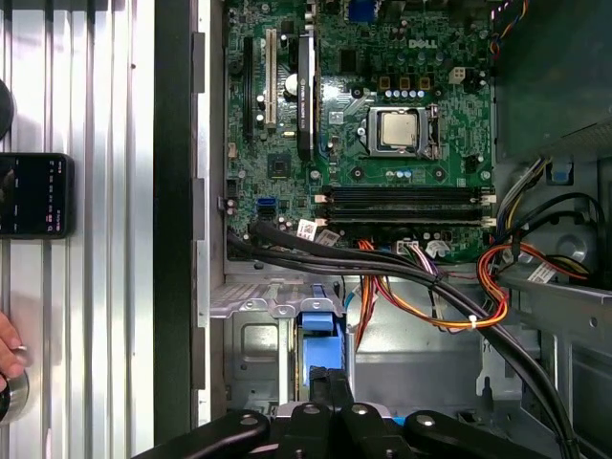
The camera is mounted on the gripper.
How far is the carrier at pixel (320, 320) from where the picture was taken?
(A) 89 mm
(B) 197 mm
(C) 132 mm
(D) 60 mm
B
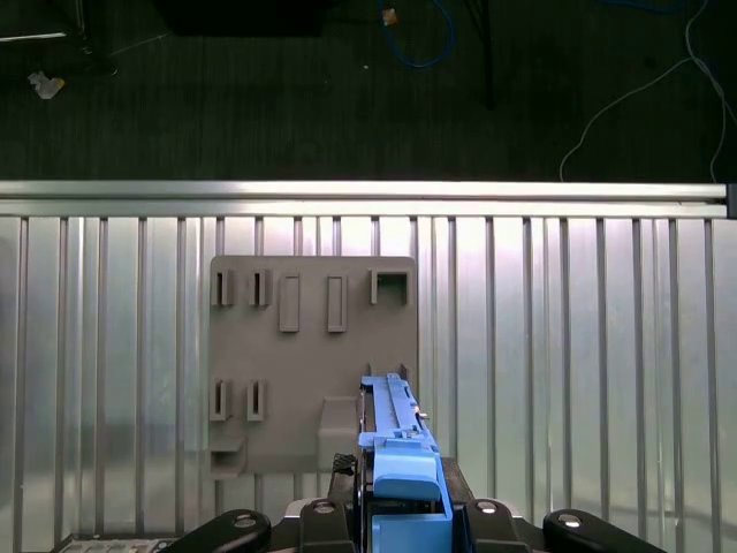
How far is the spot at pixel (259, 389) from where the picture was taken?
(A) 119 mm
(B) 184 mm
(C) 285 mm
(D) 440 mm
D
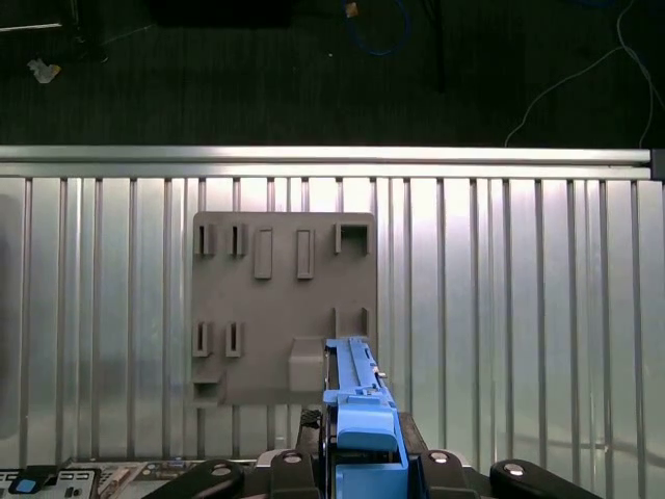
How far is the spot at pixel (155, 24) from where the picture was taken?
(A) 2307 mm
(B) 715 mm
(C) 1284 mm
C
